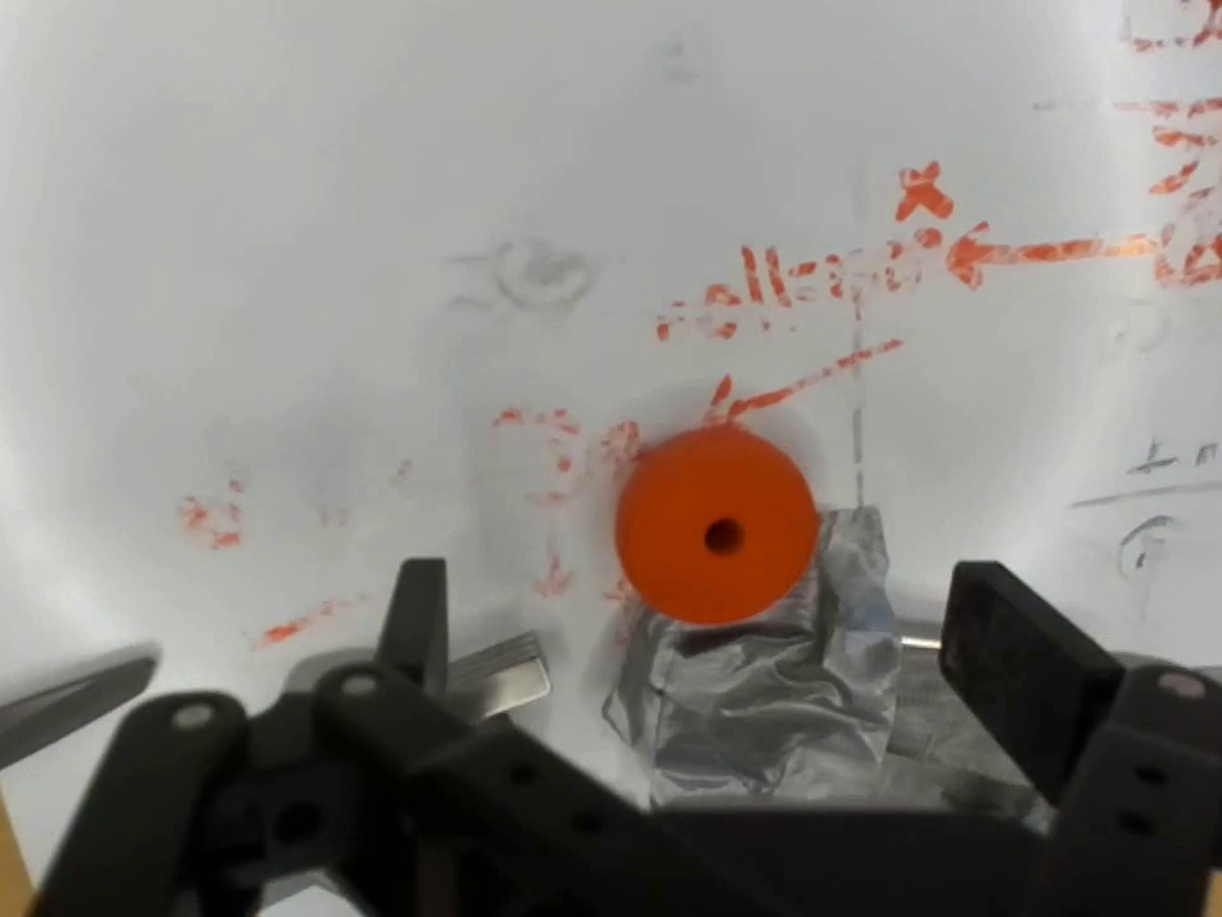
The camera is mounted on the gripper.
Judging by the image, how wide do you think the orange disc is? about 1.5 in
What is the direct line distance between the whiteboard at pixel (301,269) and the orange disc at pixel (714,511)? about 3.4 in
